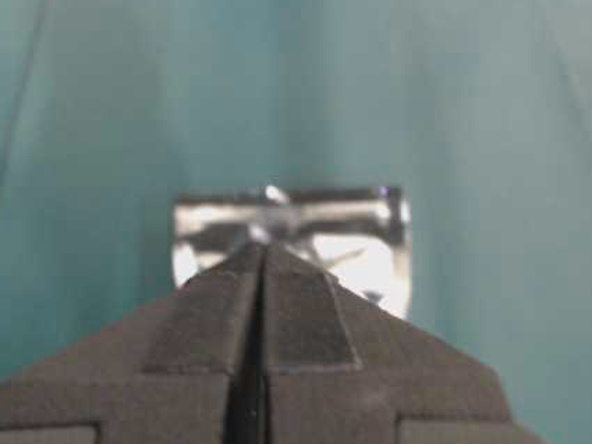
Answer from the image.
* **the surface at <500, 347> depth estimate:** 15.4 in
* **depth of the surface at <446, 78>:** 19.5 in
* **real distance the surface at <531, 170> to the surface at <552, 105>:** 2.0 in
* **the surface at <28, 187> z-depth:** 17.8 in
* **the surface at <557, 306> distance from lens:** 16.0 in
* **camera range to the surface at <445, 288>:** 16.0 in
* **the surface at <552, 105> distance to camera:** 19.2 in
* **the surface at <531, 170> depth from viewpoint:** 18.0 in
